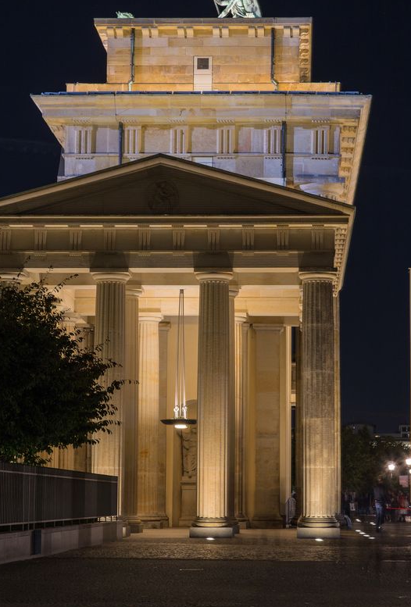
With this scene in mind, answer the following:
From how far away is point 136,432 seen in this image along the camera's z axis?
50003mm

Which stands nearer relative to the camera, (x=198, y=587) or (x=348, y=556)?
(x=198, y=587)

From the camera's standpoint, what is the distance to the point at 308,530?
46.4 metres

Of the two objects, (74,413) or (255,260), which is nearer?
(74,413)

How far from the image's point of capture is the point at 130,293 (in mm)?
50230

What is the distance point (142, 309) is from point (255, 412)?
923 cm

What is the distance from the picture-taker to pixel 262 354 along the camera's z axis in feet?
204

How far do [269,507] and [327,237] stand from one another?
1828 centimetres

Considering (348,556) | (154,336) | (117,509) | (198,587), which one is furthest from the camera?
(154,336)

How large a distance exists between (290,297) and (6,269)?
14754 millimetres

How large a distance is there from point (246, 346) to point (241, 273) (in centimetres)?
1075

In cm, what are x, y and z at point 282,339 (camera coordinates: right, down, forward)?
(387, 181, 6333)

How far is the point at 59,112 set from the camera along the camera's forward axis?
59125 mm

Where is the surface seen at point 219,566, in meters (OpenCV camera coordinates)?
(0.31, 5.98, 28.73)

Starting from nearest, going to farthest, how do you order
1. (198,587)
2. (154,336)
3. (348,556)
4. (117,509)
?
(198,587), (348,556), (117,509), (154,336)

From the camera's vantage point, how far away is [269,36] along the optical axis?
61.1m

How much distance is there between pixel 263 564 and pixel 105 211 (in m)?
21.0

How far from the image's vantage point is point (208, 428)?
155ft

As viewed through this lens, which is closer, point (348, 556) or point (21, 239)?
point (348, 556)

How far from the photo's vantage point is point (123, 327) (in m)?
48.2

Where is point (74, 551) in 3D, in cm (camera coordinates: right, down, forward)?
(-368, 696, 3551)

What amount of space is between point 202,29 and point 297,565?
37.0 meters

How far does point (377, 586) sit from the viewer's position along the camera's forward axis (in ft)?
74.0
